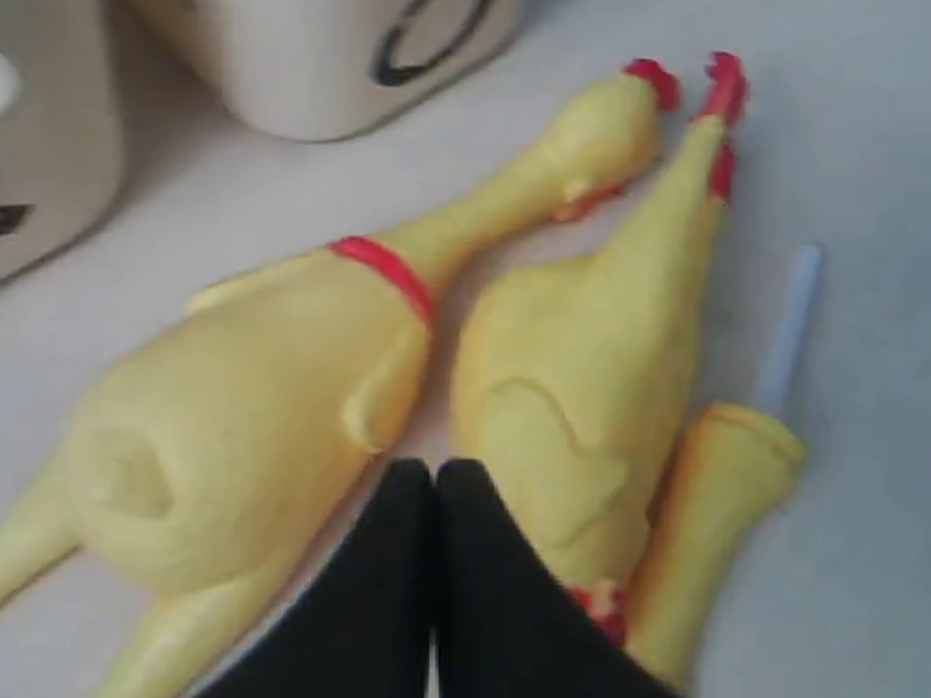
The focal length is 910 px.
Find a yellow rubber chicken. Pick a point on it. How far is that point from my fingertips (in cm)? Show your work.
Where the fingertips would meet: pixel (439, 526), depth ≈ 12.0 cm
Yellow rubber chicken: pixel (200, 465), depth ≈ 25.2 cm
Forward = object depth - fingertip depth = 25.2 - 12.0 = 13.2 cm
Right of the fingertips ≈ -6.4 cm
Down from the fingertips ≈ 1.8 cm
Straight-line distance = sqrt(forward^2 + right^2 + down^2) = sqrt(13.2^2 + (-6.4)^2 + 1.8^2) = 14.8 cm
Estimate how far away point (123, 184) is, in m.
0.39
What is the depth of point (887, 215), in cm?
40.6
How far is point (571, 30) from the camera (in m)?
0.46
